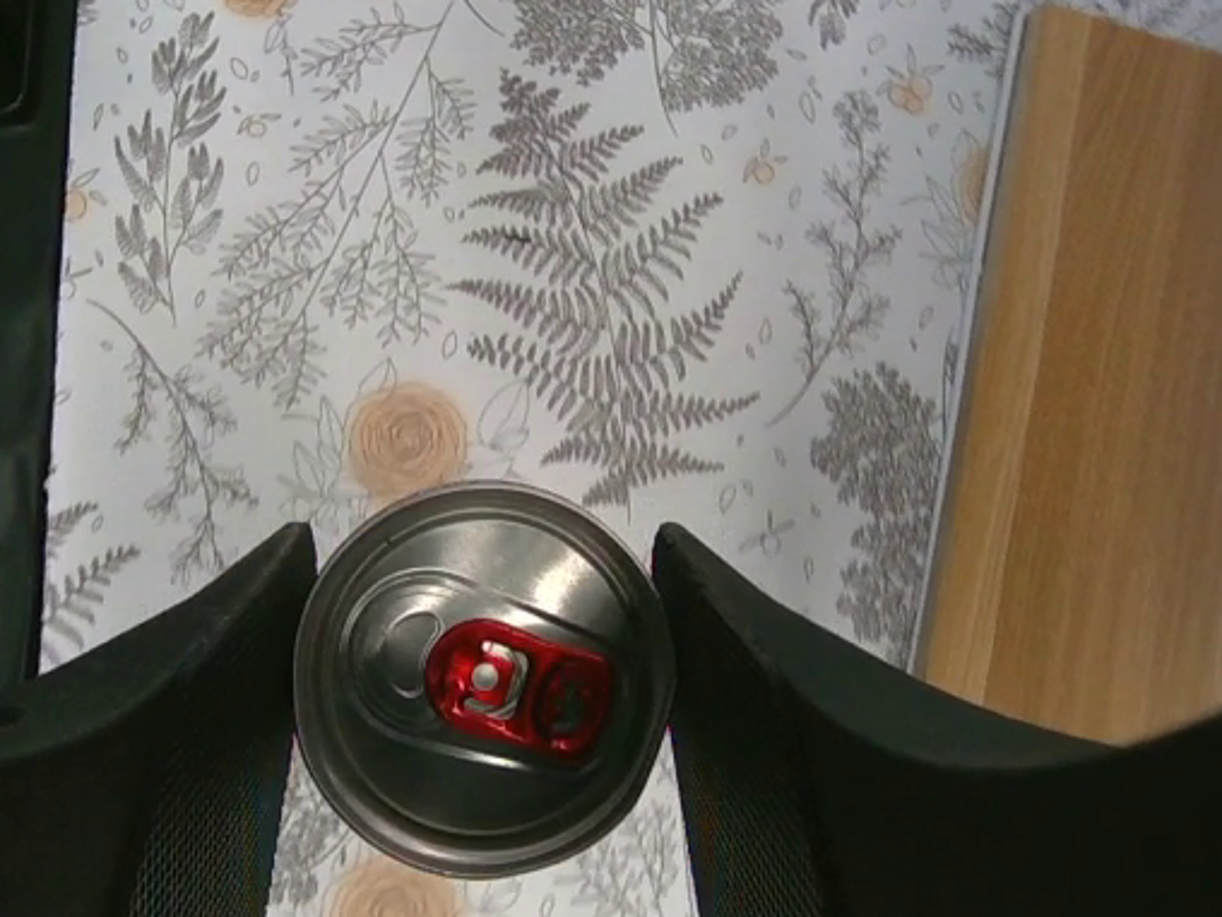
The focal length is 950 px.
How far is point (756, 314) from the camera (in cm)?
32.8
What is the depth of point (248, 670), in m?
0.10
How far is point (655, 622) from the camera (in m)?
0.13
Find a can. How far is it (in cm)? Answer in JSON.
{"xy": [484, 653], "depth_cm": 12.3}
